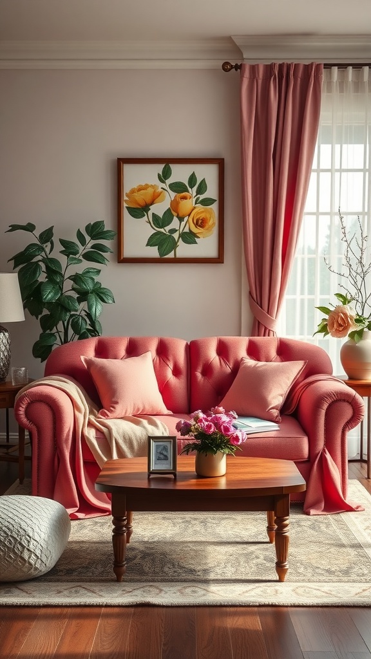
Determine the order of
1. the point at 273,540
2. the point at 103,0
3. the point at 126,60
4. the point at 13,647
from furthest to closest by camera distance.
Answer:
the point at 126,60, the point at 103,0, the point at 273,540, the point at 13,647

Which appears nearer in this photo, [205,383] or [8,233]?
[205,383]

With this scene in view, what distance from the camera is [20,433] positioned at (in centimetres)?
413

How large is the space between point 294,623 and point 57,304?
2720 millimetres

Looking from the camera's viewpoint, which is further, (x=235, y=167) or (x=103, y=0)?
(x=235, y=167)

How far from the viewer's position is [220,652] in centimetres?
222

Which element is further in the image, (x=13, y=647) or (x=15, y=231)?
(x=15, y=231)

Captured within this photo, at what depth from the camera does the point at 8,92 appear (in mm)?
4883

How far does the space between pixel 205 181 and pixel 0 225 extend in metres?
1.59

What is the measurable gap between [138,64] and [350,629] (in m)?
4.03

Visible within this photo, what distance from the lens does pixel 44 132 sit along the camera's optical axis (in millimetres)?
4902

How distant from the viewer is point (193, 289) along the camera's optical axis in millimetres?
4941

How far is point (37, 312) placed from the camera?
4.54 metres

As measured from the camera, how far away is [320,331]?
4.33 meters

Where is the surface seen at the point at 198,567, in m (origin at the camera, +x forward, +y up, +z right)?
(2.87, -1.05, 0.06)

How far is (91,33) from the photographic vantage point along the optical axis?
182 inches

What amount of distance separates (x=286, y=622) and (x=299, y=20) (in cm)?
373

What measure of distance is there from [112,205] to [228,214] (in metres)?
0.88

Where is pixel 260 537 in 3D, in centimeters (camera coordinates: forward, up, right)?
(324, -103, 37)

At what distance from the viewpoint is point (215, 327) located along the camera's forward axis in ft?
16.3

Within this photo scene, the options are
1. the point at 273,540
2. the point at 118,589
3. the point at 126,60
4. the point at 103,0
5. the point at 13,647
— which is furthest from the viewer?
the point at 126,60

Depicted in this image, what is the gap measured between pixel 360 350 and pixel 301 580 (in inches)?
74.6

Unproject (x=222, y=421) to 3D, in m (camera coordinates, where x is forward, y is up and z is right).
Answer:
(2.81, -0.40, 0.16)
